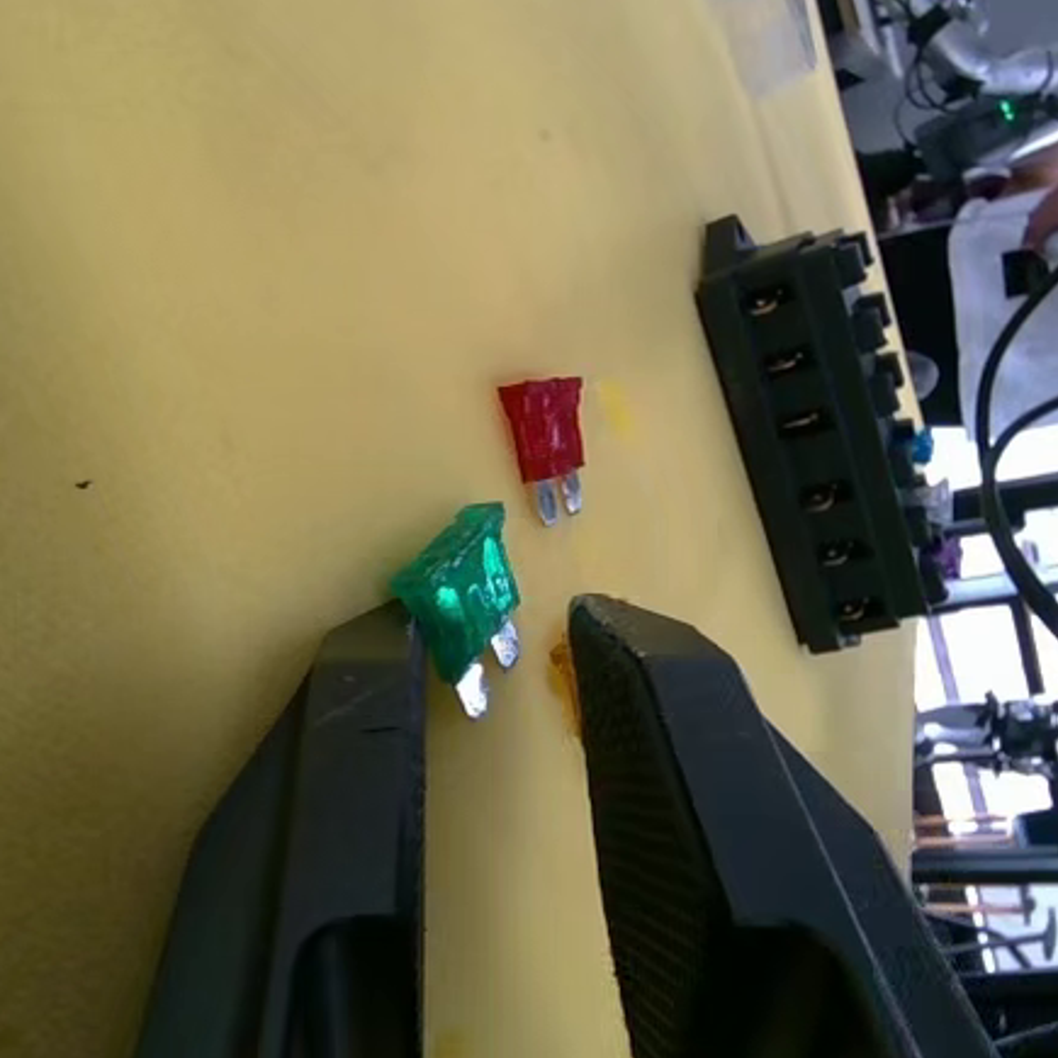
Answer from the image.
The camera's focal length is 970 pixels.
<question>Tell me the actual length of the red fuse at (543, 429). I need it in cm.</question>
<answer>About 2.0 cm, I think.</answer>
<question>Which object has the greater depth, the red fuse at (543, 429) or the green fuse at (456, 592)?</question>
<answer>The red fuse, I'd say.</answer>
